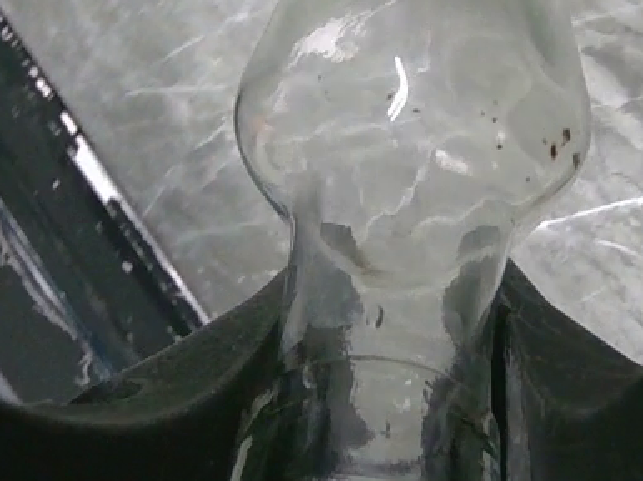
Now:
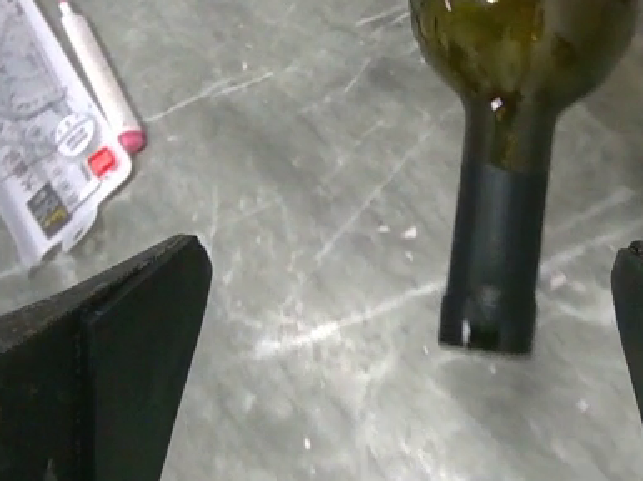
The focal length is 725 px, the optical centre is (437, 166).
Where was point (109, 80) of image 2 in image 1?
out of view
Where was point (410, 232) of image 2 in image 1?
out of view
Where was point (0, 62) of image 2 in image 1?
out of view
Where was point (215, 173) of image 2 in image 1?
out of view
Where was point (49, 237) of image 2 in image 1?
out of view
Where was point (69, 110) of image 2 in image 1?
out of view
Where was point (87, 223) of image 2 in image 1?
out of view
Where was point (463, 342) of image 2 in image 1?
out of view
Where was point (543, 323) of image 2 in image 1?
out of view
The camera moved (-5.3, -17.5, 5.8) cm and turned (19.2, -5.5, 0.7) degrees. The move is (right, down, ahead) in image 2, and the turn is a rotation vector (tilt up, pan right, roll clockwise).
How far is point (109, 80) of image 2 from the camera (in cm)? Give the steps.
Match in image 1: out of view, so can't triangulate
Estimated depth ≈ 38.6 cm
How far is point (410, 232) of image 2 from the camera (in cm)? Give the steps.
Match in image 1: out of view, so can't triangulate
Estimated depth ≈ 31.9 cm
